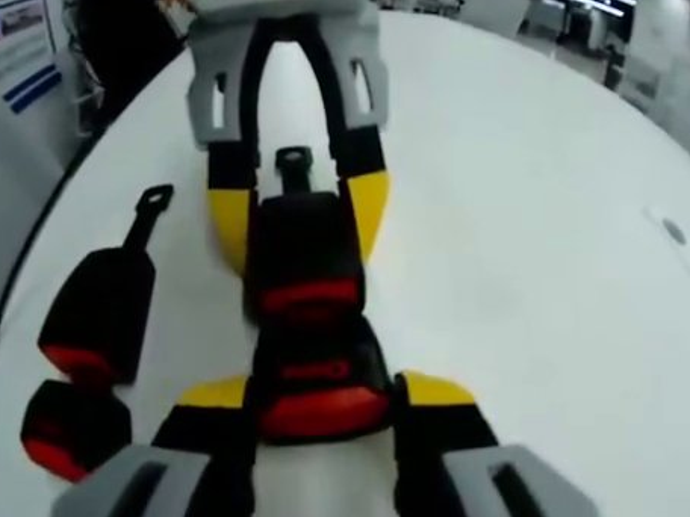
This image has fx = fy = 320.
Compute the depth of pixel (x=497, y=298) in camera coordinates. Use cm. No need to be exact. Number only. 16
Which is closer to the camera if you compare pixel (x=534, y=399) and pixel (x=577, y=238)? pixel (x=534, y=399)
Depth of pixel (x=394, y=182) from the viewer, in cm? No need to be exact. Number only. 23
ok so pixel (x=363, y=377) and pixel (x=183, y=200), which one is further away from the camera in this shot pixel (x=183, y=200)
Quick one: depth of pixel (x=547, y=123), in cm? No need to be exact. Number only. 34
